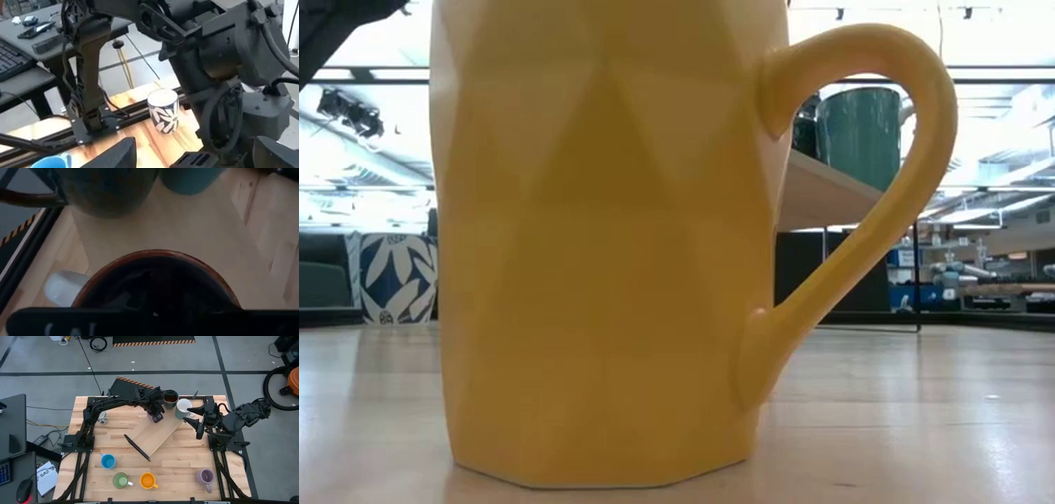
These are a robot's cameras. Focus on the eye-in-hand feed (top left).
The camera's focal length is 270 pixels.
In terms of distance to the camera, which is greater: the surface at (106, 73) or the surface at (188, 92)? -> Of the two, the surface at (106, 73) and the surface at (188, 92), the farther is the surface at (106, 73).
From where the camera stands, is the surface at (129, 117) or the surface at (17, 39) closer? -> Checking the surface at (129, 117) against the surface at (17, 39), the one with less depth is the surface at (129, 117).
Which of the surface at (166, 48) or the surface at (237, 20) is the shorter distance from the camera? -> Looking at the surface at (166, 48) and the surface at (237, 20), the camera sits closer to the surface at (237, 20).
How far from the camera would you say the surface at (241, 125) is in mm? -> The surface at (241, 125) appears at a camera distance of 294 millimetres.
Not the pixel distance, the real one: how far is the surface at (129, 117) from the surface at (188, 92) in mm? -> The Euclidean distance from the surface at (129, 117) to the surface at (188, 92) measures 536 millimetres.
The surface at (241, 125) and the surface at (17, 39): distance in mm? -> The surface at (241, 125) and the surface at (17, 39) sit about 1168 millimetres from each other.
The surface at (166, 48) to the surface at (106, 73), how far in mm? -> The 3D distance between the surface at (166, 48) and the surface at (106, 73) comes to 2470 millimetres.
